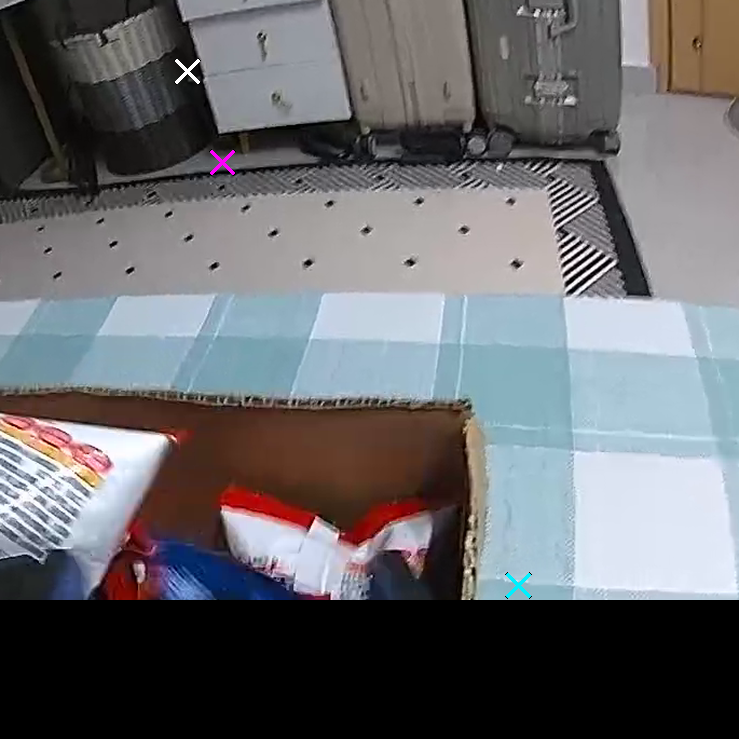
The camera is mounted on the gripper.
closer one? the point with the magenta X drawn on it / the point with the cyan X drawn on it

the point with the cyan X drawn on it

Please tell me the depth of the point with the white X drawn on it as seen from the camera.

about 1.69 m

